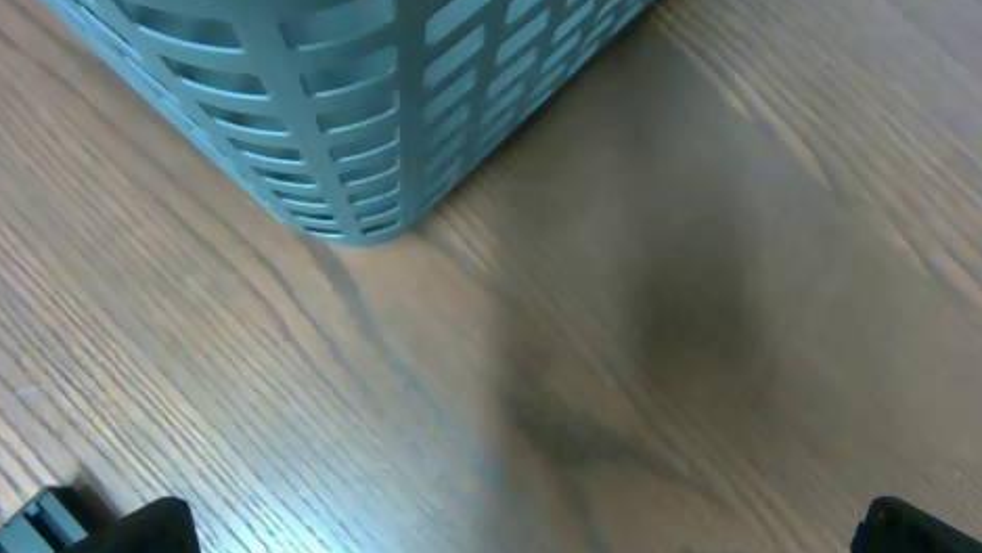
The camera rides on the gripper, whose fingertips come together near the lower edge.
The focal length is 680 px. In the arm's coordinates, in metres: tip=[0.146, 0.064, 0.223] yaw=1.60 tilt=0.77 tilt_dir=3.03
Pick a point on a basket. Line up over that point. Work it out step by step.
Basket: pixel (342, 49)
Going straight down, the gripper lands at: (451, 523)
Error right in the image ~ -0.039 m
Error up in the image ~ 0.113 m
Image right, in the arm's axes = (cos(yaw), sin(yaw)) = (cos(1.60), sin(1.60)) = (-0.029, 1.000)
Image up, in the arm's axes = (-sin(yaw), cos(yaw)) = (-1.000, -0.029)
Move = error right * image right + error up * image up = -0.039 * (-0.029, 1.000) + 0.113 * (-1.000, -0.029) = (-0.112, -0.042) m
New position = tip + move = (0.146, 0.064) + (-0.112, -0.042) = (0.034, 0.022) m
Length of the move = sqrt((-0.112)**2 + (-0.042)**2) = 0.120 m
Lined up before the move (within 0.02 m)? 0.120 >= 0.02, so no
